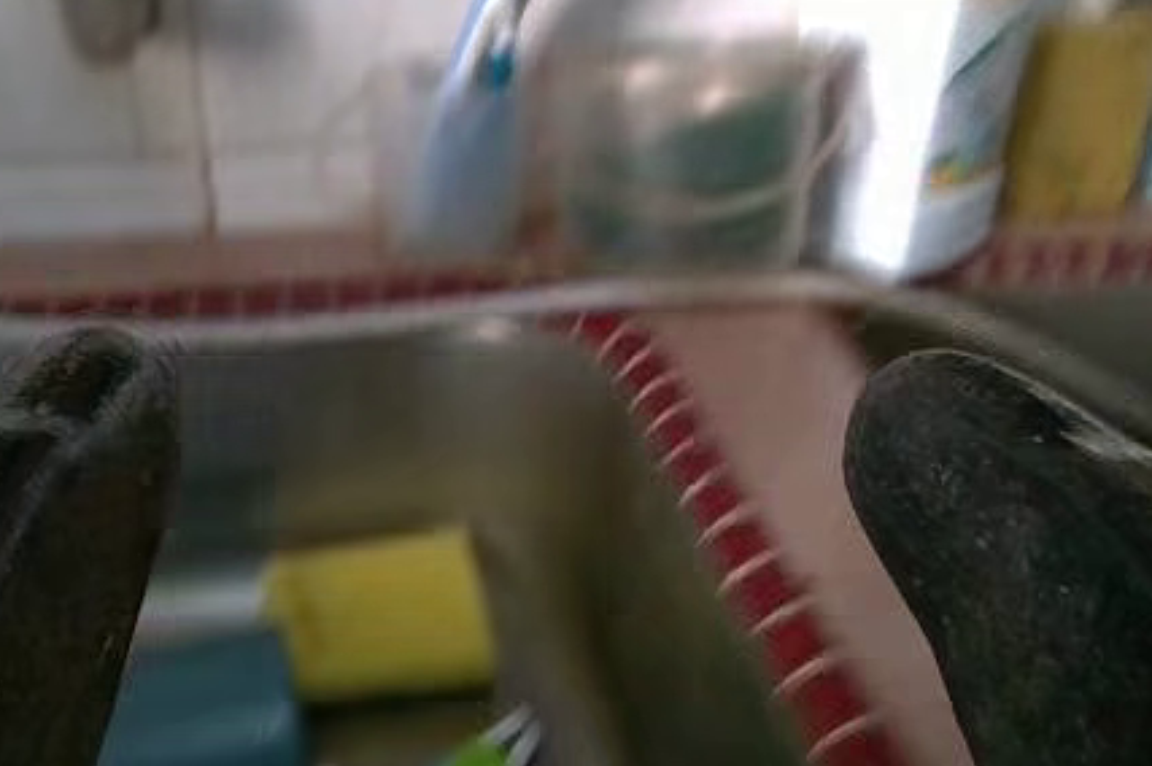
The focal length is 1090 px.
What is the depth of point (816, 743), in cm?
24.7
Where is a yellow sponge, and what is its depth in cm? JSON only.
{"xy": [384, 616], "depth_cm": 45.5}
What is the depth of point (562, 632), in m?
0.448
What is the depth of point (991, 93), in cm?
42.7
